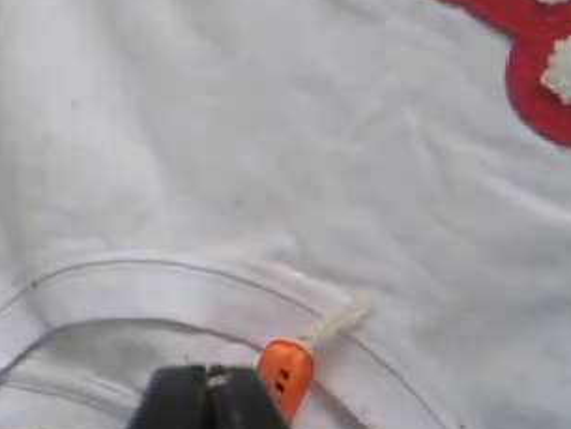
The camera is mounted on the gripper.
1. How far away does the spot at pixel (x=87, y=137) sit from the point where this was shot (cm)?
Approximately 30 cm.
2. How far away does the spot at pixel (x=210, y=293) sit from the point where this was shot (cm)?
Approximately 29 cm.
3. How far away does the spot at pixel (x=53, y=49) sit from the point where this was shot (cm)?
Approximately 30 cm.
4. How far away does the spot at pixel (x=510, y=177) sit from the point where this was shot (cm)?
Approximately 26 cm.
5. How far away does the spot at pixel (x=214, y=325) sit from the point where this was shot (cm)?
Approximately 29 cm.
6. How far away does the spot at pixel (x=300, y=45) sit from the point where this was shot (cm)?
Approximately 28 cm.
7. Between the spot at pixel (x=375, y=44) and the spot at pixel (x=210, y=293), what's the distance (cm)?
Approximately 9 cm.
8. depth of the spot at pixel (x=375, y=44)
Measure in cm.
Approximately 27 cm.
